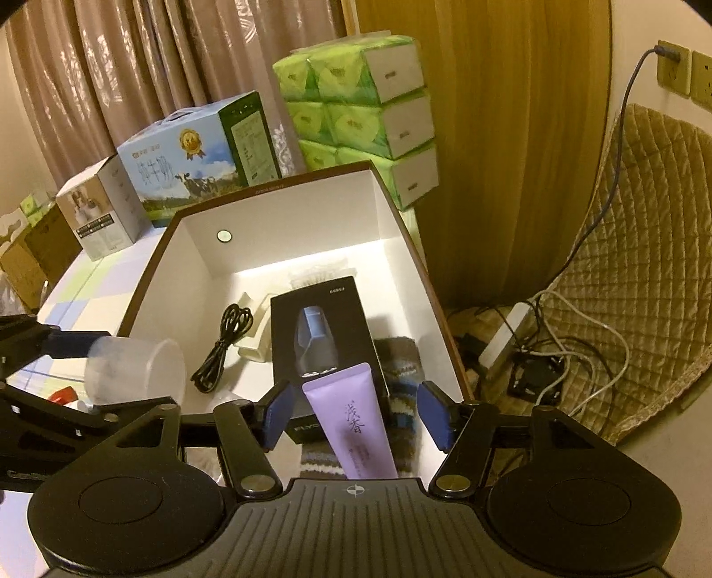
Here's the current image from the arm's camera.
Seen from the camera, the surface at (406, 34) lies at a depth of 40.4 cm.
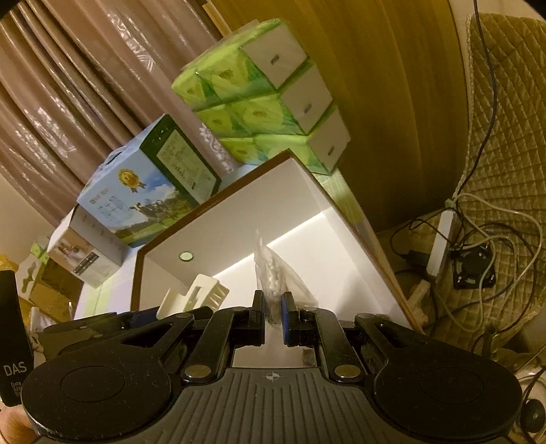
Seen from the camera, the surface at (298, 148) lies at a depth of 37.3 cm.
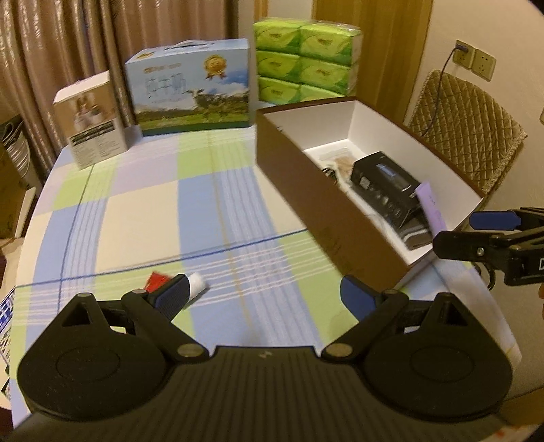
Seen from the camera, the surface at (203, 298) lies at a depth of 30.9 cm.
